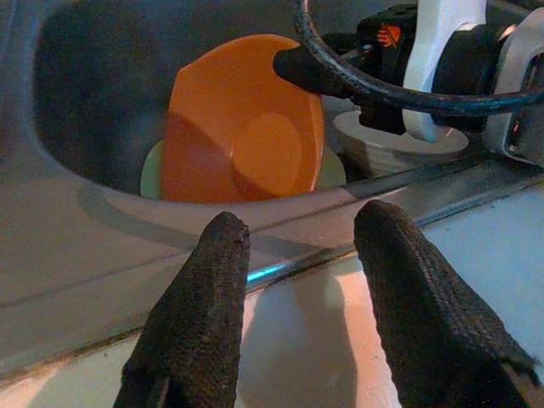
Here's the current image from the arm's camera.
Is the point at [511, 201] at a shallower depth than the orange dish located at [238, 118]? yes
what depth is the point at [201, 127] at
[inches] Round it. 12 inches
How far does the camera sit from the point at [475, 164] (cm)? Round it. 18 centimeters
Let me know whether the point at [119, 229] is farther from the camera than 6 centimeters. yes
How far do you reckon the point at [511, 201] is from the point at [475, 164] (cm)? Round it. 3 centimeters
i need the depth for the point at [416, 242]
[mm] 77 millimeters
